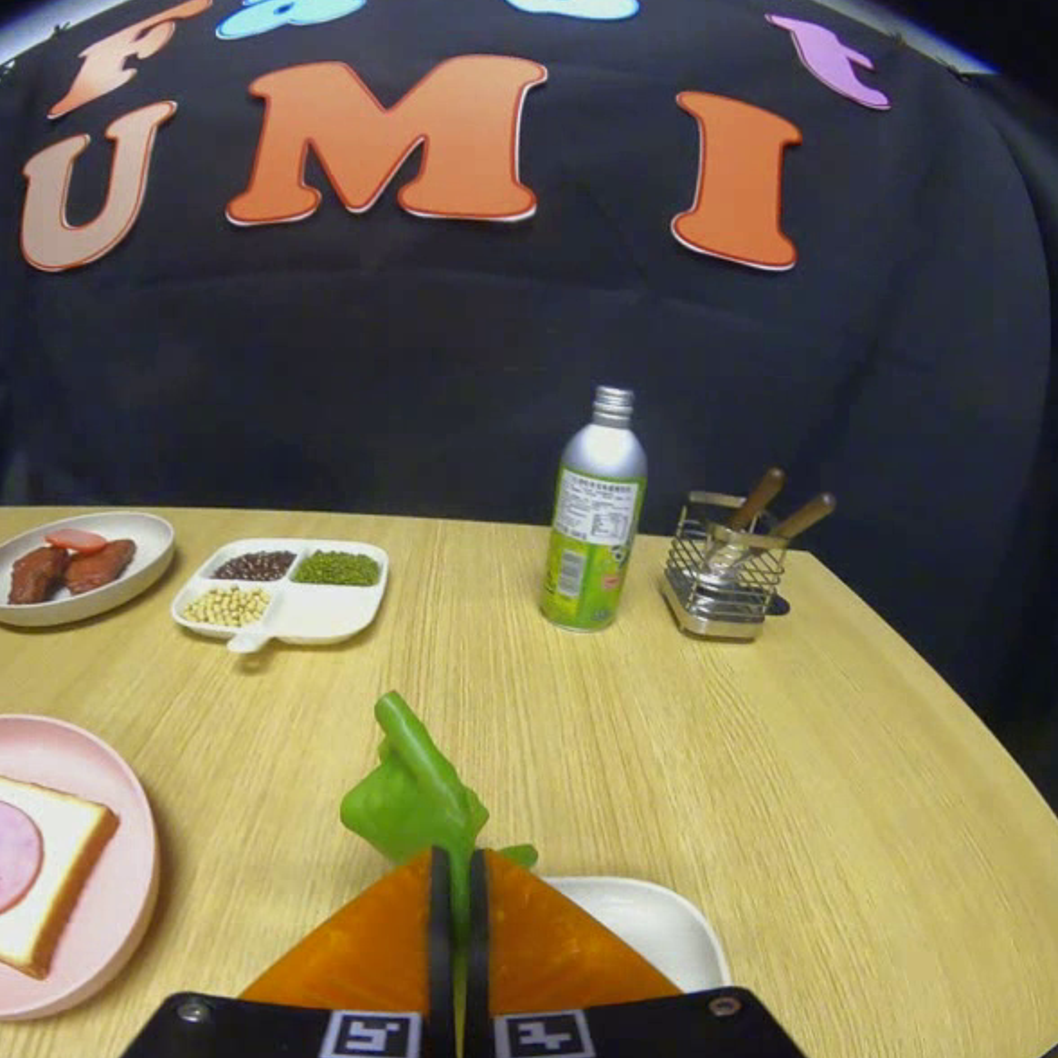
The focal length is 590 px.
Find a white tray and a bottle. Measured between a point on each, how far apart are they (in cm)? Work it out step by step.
White tray: pixel (663, 925), depth ≈ 20.8 cm
Bottle: pixel (594, 511), depth ≈ 41.5 cm
Difference across the image ≈ 23.8 cm
Depth difference = 41.5 - 20.8 = 20.7 cm
Distance = √(difference across the image² + depth difference²) = √(23.8² + 20.7²) = 31.5 cm
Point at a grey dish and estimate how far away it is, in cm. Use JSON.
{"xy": [71, 567], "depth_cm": 47.1}
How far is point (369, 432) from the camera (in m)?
0.702
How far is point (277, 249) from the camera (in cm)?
56.2
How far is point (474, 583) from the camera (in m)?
0.553
